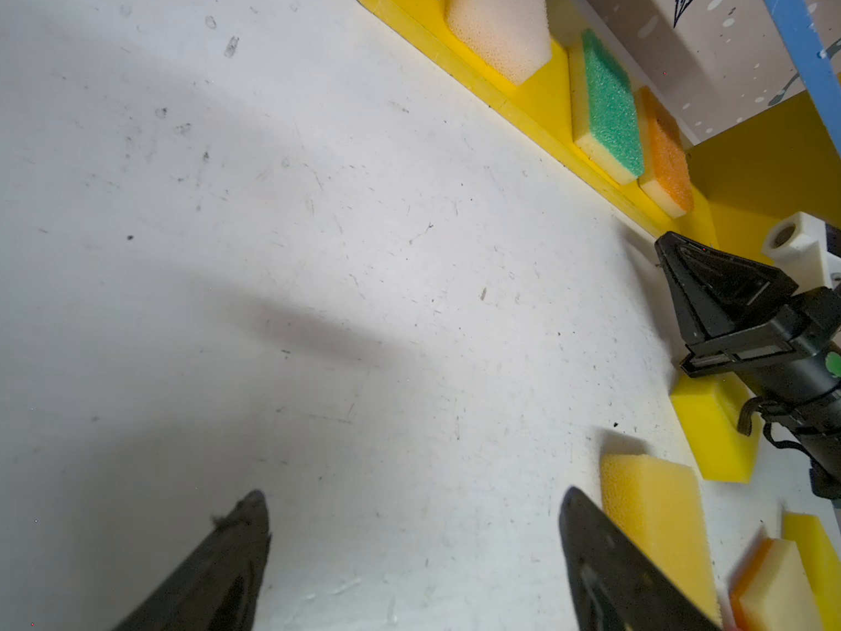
(1) Would choosing the yellow sponge at (709,398) be an error if the request was for whichever of the yellow sponge at (709,398) and the white sponge at (497,1) is further right in the image?
Solution: no
(2) Would a gripper entering from the right border of the photo reach the green-topped sponge at (603,100) sooner than one entering from the left border?
Solution: yes
(3) If the robot grabbed at the view's centre and missed the orange-topped sponge at (665,185), which way should the next attempt move, left or right?
Solution: right
(4) If you edit the photo so the white sponge at (497,1) and the orange-topped sponge at (665,185) trade places, would the white sponge at (497,1) then be on the left or right of the orange-topped sponge at (665,185)?
Solution: right
(5) If a scanner read this picture from top to bottom, which of the green-topped sponge at (603,100) or the white sponge at (497,1) would get scanned first?
Solution: the white sponge
(6) If the yellow sponge at (709,398) were slid sideways to the nearer side edge of the photo, which edge would it reach, left or right?
Solution: right
